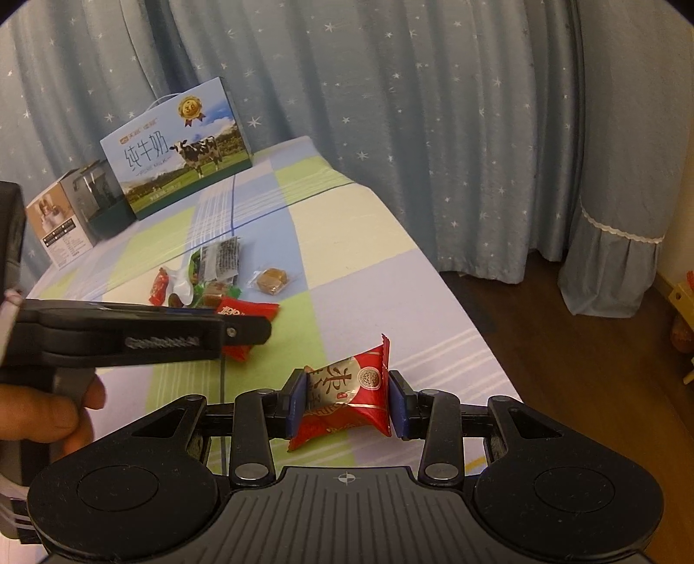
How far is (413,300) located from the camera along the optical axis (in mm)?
229

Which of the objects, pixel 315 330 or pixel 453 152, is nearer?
pixel 315 330

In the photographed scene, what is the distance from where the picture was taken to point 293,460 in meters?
0.161

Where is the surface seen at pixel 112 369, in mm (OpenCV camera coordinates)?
(-229, 68, 255)

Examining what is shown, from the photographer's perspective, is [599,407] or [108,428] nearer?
[108,428]

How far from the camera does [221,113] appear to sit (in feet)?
1.680

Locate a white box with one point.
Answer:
[57,226]

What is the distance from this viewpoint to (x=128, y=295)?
351 millimetres

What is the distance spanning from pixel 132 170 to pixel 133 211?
92 mm

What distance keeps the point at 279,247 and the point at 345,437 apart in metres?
0.220

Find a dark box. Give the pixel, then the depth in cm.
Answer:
[98, 195], 51.4 cm

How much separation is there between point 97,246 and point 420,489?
2.557 feet

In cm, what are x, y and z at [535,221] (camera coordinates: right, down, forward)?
(76.9, -32.3, 113.4)

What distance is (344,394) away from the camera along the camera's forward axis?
0.131 meters

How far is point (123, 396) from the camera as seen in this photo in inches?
8.87

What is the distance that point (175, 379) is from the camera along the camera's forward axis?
0.227 m

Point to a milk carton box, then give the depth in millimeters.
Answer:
(178,147), 524 millimeters

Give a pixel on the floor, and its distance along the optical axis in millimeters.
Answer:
(585,348), 932 millimeters

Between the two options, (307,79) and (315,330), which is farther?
(307,79)

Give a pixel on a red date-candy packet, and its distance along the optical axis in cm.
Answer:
(347, 390), 13.2 cm

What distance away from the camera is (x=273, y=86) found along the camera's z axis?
26.13 inches

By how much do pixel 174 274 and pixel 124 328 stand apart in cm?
22.3
